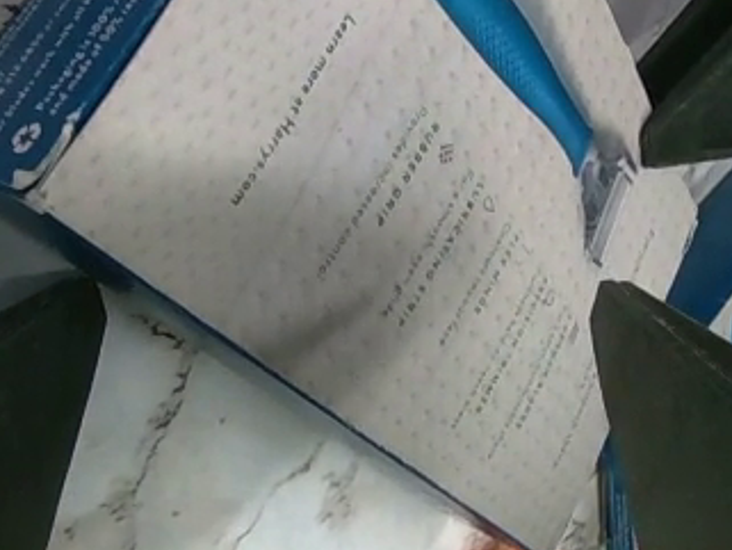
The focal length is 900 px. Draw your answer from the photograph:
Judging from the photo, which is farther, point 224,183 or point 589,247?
point 589,247

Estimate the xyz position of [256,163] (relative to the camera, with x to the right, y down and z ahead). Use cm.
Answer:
(-1.6, -1.6, 12.8)

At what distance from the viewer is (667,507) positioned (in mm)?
117

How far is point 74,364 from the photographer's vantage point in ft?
0.470

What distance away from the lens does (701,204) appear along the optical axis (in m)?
0.357

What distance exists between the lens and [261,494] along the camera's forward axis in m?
0.203

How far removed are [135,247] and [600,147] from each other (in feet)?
0.407

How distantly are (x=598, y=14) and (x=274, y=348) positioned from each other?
107 millimetres

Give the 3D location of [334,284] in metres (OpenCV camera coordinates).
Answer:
(-0.005, 0.001, 0.147)

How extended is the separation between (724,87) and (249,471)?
146 mm

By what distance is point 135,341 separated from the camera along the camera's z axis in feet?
0.543

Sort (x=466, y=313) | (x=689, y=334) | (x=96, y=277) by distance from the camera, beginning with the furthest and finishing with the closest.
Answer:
(x=466, y=313), (x=96, y=277), (x=689, y=334)

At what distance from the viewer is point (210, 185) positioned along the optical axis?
12.4 centimetres

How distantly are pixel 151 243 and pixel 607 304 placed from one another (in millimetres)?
74

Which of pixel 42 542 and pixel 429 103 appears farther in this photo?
pixel 429 103

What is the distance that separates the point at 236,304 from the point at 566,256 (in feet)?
0.314

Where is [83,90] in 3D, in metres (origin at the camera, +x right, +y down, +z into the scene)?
(-0.035, -0.023, 0.109)

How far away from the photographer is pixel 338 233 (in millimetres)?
145

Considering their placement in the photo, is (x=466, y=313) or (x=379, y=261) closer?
(x=379, y=261)

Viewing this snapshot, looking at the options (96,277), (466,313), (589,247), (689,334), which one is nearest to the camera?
(689,334)

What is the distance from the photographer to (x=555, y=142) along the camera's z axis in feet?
0.614

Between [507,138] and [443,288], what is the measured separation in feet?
0.106

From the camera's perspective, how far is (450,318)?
0.572 ft
